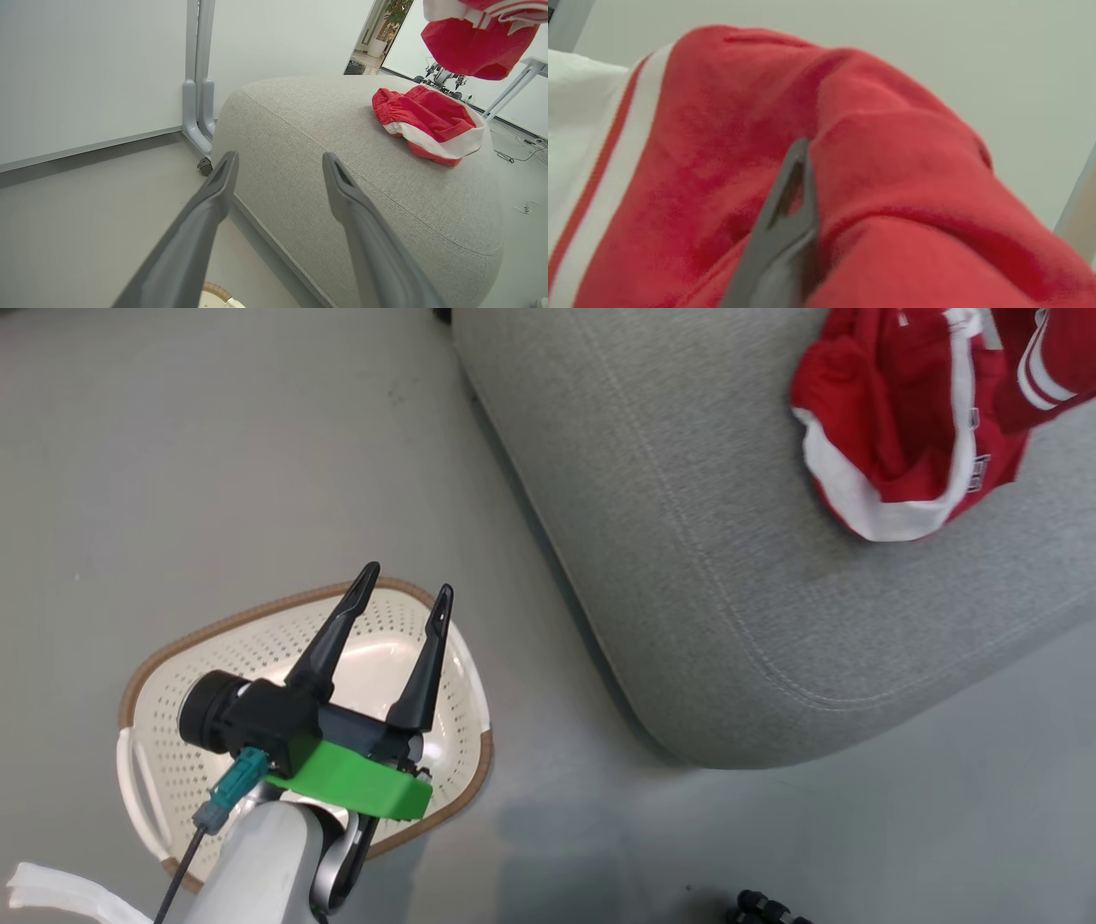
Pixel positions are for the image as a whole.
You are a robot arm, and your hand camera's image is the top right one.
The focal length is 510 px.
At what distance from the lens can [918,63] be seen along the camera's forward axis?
2.737 feet

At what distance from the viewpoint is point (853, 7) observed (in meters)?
0.760

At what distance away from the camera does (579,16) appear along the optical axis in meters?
0.610

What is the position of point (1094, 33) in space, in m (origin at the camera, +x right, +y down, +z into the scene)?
(0.546, -0.241, 0.998)

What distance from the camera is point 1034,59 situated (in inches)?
37.36

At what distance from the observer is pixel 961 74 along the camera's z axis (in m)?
0.886

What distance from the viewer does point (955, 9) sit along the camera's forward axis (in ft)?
2.756

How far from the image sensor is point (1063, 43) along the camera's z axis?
96.9 cm

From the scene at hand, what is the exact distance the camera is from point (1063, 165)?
107.1 centimetres

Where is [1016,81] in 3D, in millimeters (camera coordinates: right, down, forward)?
(365, -136, 944)

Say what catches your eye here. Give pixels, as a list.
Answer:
- red garment (915, 298)
